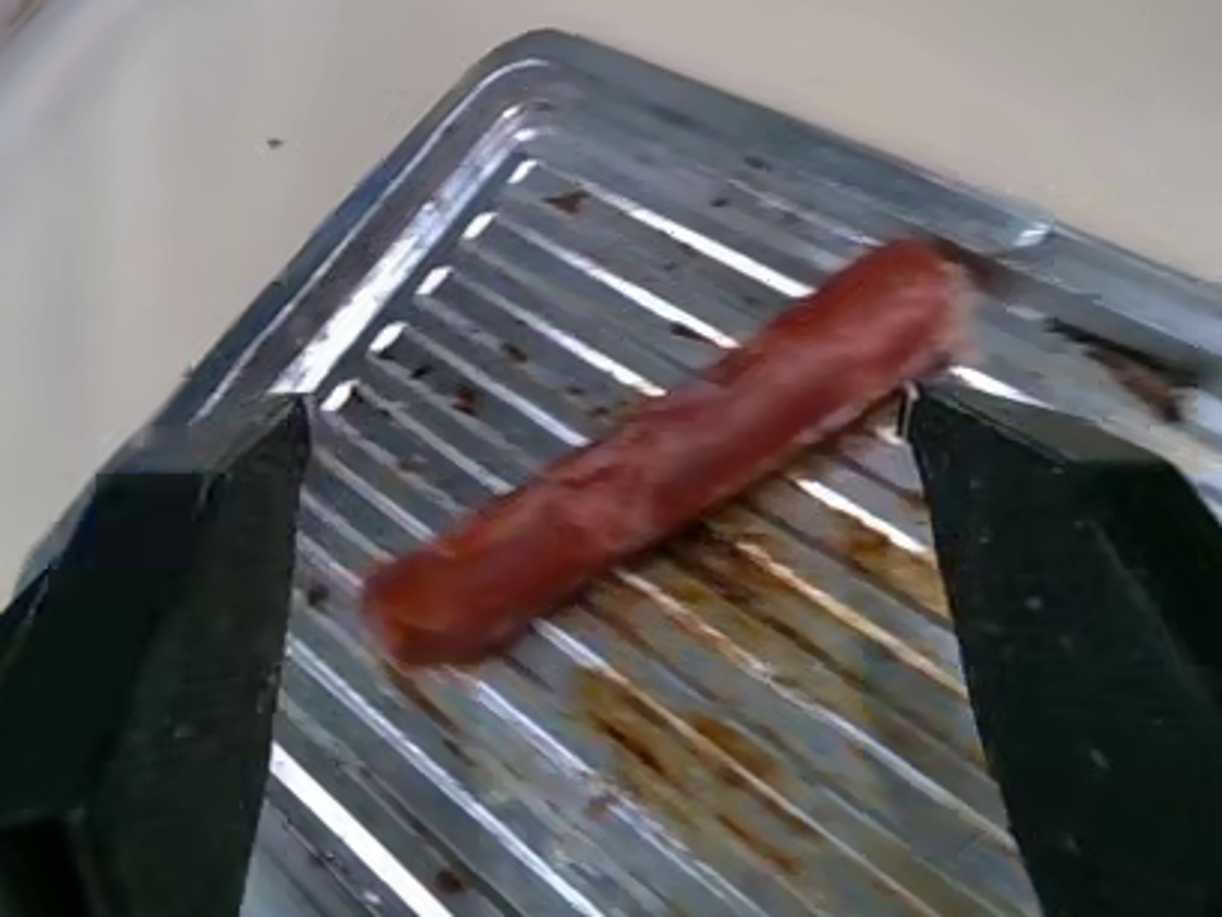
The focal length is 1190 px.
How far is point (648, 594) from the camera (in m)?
0.157
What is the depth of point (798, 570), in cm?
15.2
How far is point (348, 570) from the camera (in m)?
0.174
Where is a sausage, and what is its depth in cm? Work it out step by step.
Pixel: (879, 328)
Edge pixels: (381, 644), (964, 270)
Size in pixels = √((964 - 381)² + (644 - 270)²) = 693 px
Physical size ≈ 9.3 cm
Depth = focal length · physical size / size in pixels = 1190 · 9.3 / 693 = 16.0 cm
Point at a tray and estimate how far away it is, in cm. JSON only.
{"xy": [705, 816], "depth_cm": 14.1}
